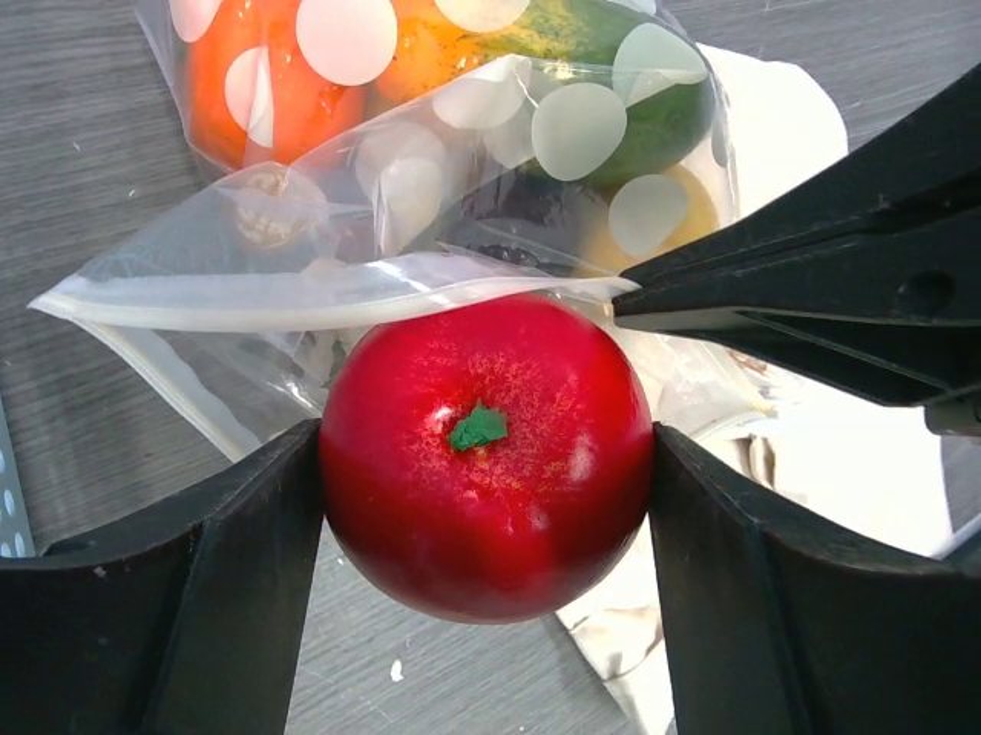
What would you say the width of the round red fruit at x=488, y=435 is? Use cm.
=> 6.8 cm
